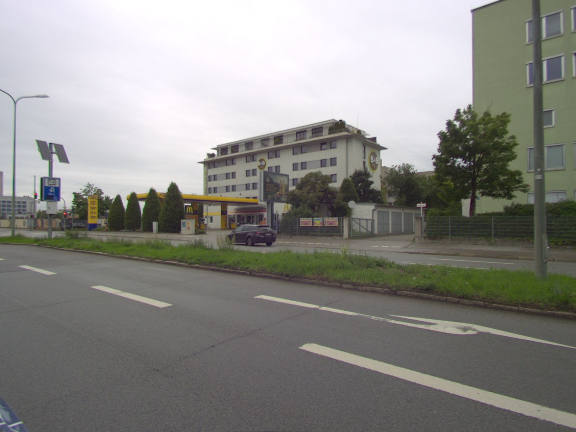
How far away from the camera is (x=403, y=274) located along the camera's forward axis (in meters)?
7.42

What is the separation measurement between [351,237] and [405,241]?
501 centimetres

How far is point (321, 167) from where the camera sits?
6159 cm

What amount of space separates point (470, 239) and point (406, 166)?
3205 cm

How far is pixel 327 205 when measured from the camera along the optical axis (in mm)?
35578

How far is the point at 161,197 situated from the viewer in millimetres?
51055

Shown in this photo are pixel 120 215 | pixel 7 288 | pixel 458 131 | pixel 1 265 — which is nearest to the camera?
pixel 7 288

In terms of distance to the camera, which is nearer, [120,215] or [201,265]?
[201,265]

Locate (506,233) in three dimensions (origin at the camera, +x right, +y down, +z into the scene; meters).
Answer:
(12.59, 0.99, 21.34)

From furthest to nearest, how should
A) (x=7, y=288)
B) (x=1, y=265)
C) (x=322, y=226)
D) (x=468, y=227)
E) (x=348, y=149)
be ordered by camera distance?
(x=348, y=149)
(x=322, y=226)
(x=468, y=227)
(x=1, y=265)
(x=7, y=288)

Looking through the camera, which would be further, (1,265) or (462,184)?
(462,184)

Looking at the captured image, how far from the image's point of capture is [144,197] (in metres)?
52.3

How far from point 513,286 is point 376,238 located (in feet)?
74.5

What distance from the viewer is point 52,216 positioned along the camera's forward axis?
236 feet

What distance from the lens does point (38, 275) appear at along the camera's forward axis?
31.5 ft

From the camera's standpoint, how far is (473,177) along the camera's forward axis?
2213 cm

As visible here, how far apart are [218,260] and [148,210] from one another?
131 ft

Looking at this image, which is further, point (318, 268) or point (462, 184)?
point (462, 184)

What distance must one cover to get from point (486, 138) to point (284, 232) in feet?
54.8

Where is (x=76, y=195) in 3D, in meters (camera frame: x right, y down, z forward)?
(-37.62, -3.52, 62.29)

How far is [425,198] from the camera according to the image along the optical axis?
52865 millimetres

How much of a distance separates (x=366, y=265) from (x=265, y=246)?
57.8ft

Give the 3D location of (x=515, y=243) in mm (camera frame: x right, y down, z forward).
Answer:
(12631, 1473, 20624)
